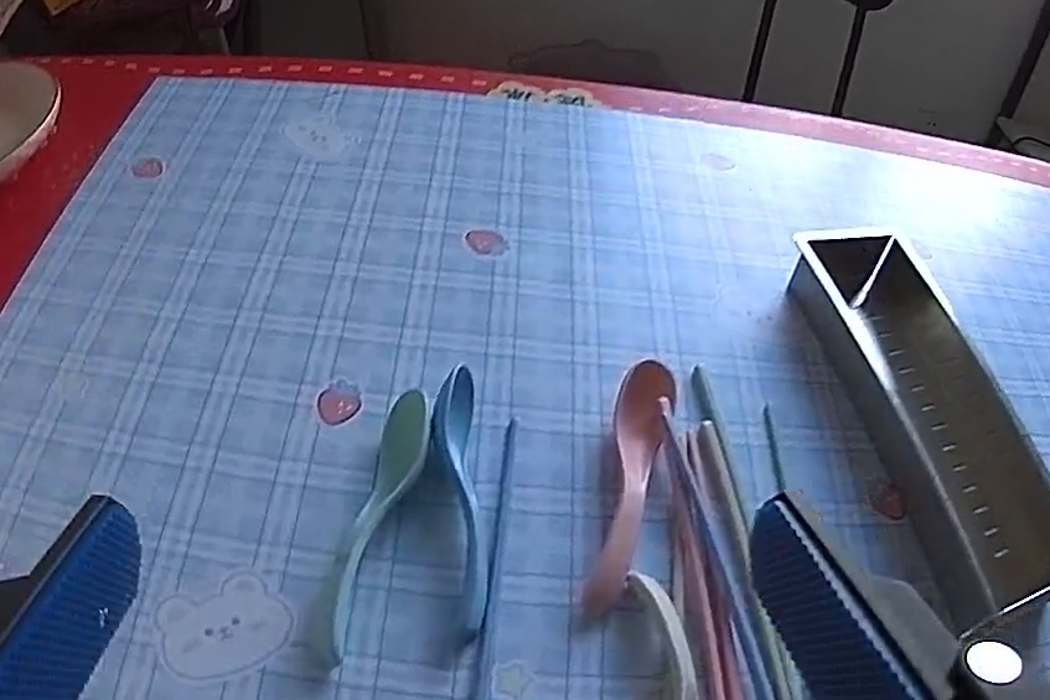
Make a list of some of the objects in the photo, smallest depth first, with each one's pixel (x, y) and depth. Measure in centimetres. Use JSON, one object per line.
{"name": "green spoon", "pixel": [403, 451], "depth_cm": 38.6}
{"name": "blue spoon", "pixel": [453, 411], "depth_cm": 39.5}
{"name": "pink spoon", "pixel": [636, 419], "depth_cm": 40.2}

